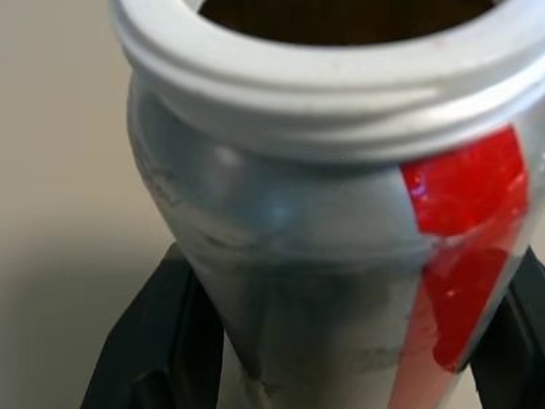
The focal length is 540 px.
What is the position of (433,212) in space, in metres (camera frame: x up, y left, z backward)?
(-0.001, -0.018, -0.058)

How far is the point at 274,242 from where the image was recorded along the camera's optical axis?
6.2 centimetres

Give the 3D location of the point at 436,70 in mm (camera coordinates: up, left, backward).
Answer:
(13, -16, -51)

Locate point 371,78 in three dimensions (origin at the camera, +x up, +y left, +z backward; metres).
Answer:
(0.012, -0.010, -0.051)

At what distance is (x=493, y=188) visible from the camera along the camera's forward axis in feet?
0.191

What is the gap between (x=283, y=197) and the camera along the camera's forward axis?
59 mm

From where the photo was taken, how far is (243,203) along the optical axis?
0.061 m

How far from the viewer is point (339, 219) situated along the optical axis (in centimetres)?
5.9

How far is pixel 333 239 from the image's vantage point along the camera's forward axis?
0.196ft

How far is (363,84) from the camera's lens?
51mm

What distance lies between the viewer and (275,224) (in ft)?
0.198

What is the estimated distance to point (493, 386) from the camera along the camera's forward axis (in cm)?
8.9
